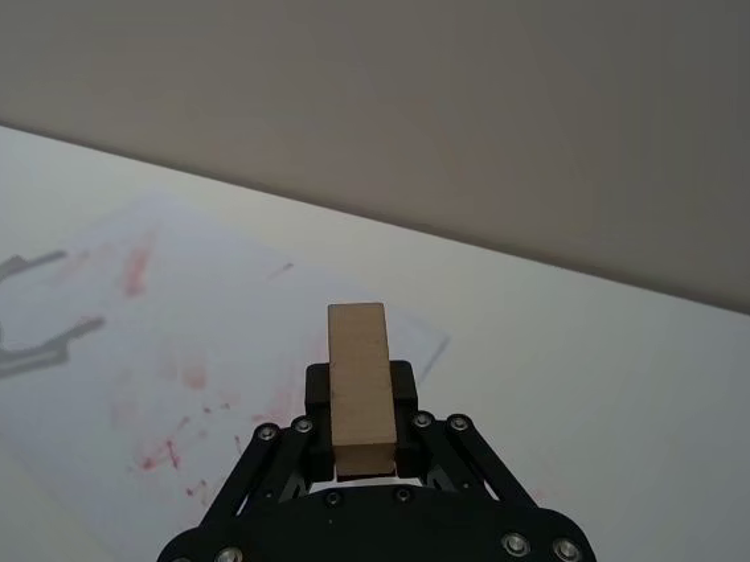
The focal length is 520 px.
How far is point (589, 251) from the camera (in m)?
0.387
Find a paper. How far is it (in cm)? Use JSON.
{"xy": [132, 429], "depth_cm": 30.1}
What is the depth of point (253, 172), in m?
0.470
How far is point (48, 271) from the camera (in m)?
0.394
